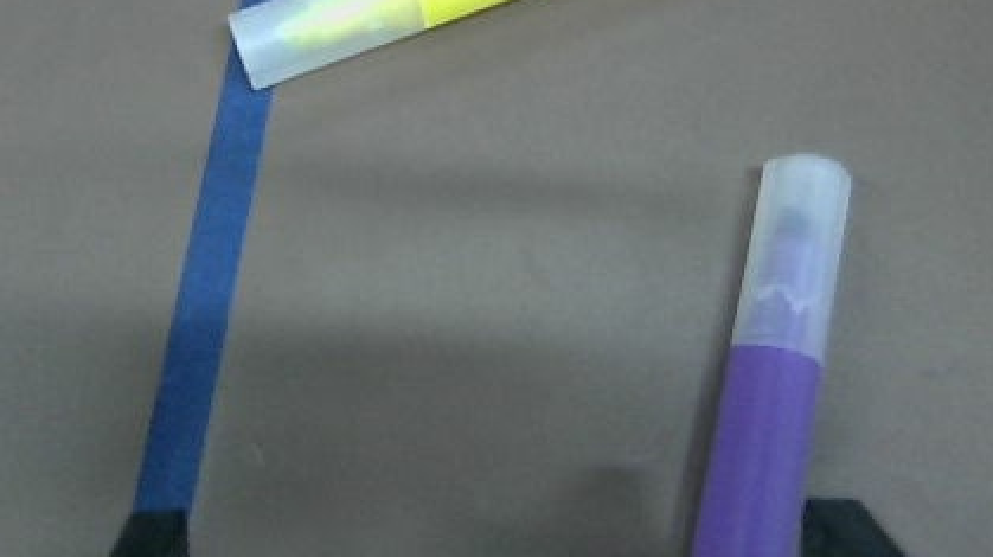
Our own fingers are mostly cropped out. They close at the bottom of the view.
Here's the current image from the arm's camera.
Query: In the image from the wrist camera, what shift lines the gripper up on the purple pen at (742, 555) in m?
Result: 0.042 meters to the right and 0.010 meters down.
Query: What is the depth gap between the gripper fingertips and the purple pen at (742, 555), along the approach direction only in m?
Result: About 0.015 meters.
